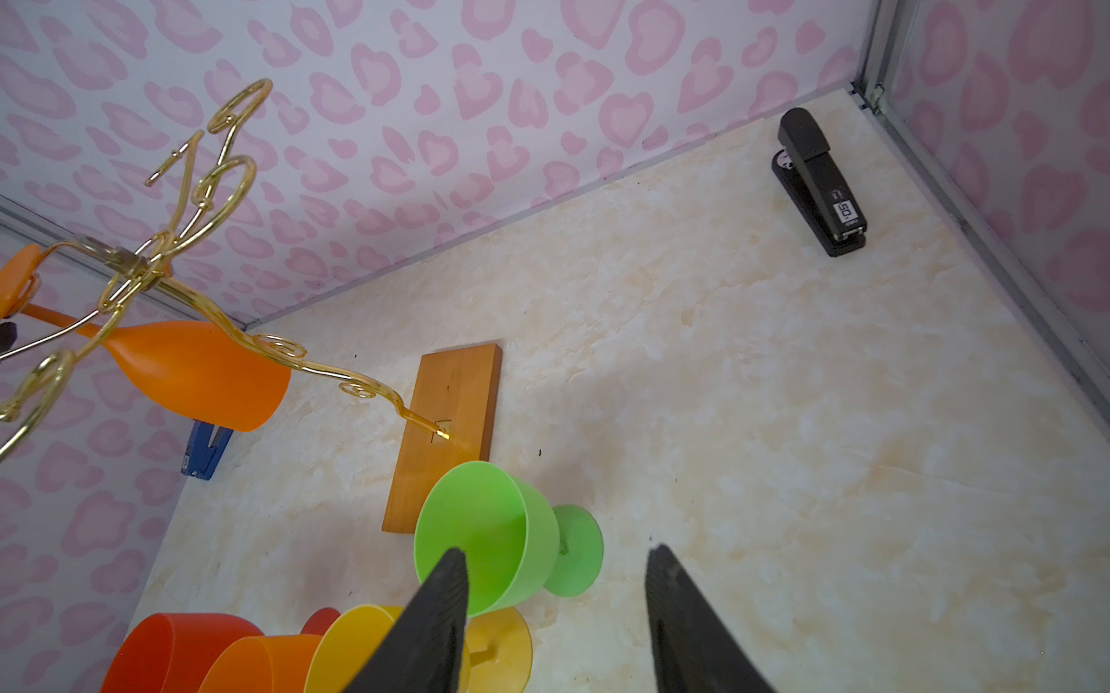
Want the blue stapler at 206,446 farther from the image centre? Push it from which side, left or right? right
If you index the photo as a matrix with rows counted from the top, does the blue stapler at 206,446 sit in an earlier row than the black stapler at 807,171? no
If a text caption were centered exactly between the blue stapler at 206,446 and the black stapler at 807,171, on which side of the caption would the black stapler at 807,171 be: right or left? right
